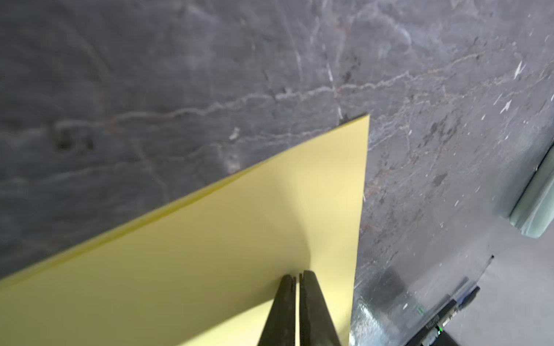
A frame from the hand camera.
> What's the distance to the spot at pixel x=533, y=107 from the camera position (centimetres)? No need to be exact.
Roughly 17 centimetres.
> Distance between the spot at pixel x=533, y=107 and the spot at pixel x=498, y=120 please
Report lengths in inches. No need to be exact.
Close to 3 inches.
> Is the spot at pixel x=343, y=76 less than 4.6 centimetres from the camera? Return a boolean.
False
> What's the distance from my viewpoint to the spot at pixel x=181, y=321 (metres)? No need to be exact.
Maybe 0.08 metres.
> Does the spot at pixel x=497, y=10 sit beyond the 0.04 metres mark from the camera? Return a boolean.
True
